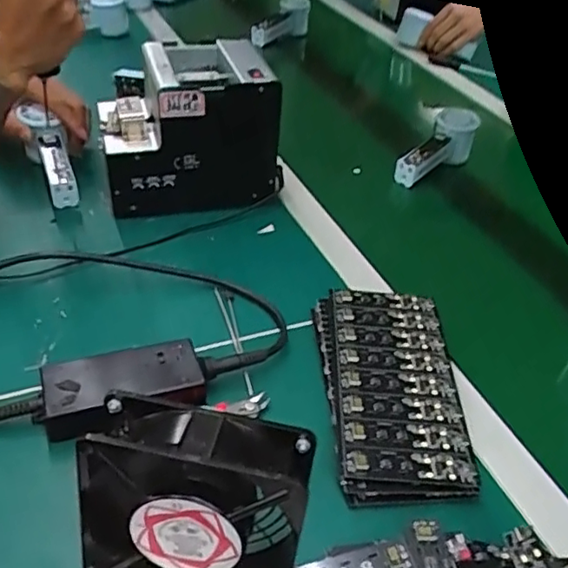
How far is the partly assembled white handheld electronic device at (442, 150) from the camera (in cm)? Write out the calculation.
Endpoints: (473, 111), (407, 188)
Actual span ≈ 13.3 cm
Apparent span = √((473 - 407)² + (188 - 111)²) = 101 px
Focal length ≈ 600 px
Distance from the camera = focal length × actual span / apparent span = 600 × 13.3 / 101 = 79.0 cm
